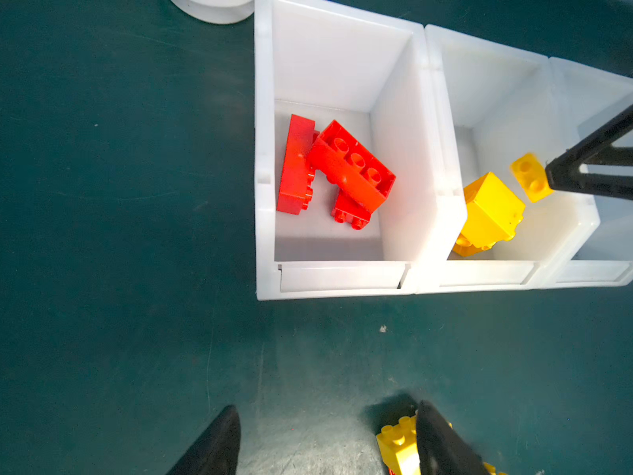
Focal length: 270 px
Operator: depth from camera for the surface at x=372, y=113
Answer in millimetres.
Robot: approximately 263 mm
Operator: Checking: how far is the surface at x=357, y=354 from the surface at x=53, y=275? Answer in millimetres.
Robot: approximately 218 mm
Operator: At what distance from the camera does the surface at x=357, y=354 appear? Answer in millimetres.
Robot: approximately 207 mm
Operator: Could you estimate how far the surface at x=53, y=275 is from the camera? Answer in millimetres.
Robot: approximately 180 mm
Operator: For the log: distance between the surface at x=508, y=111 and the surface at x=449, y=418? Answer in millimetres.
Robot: approximately 260 mm
